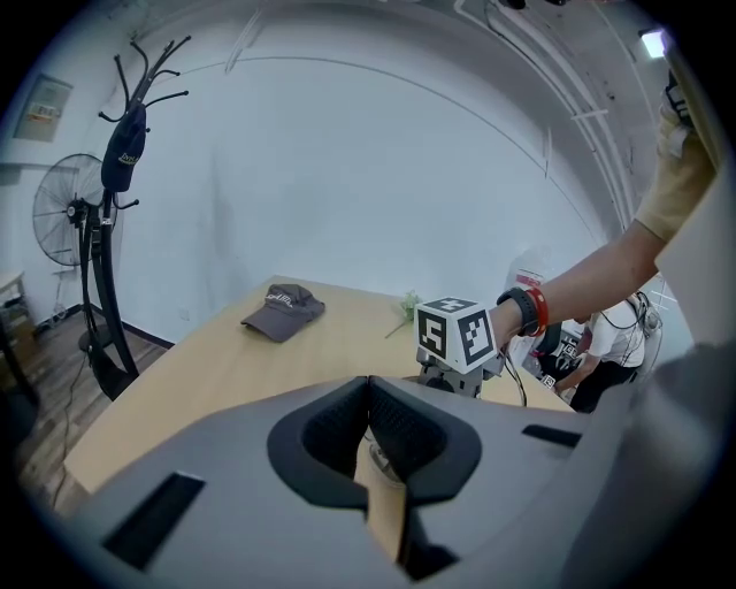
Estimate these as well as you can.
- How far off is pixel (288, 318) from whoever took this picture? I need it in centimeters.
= 41.9
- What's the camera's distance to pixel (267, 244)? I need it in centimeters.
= 95.5
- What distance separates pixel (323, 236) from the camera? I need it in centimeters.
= 100.5
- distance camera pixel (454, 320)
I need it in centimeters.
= 17.3
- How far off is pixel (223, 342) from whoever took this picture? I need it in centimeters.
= 31.6
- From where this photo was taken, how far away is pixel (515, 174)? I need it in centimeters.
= 109.1
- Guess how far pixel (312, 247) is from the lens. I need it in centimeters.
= 101.0
